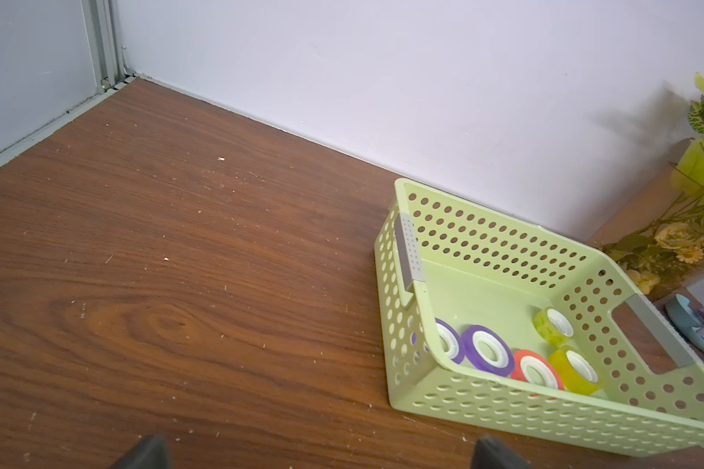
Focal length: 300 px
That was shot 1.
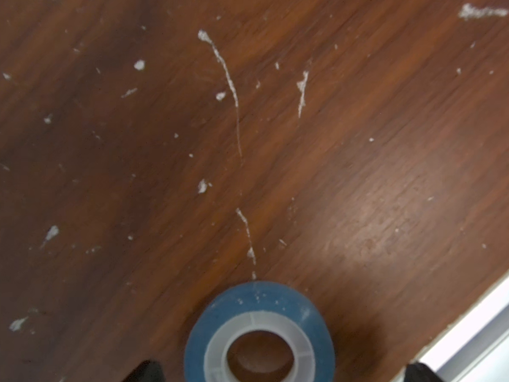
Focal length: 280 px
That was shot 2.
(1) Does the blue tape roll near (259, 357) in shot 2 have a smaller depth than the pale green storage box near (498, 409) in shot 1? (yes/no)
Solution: Yes.
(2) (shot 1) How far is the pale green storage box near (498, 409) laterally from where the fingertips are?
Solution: Right by 5.1in.
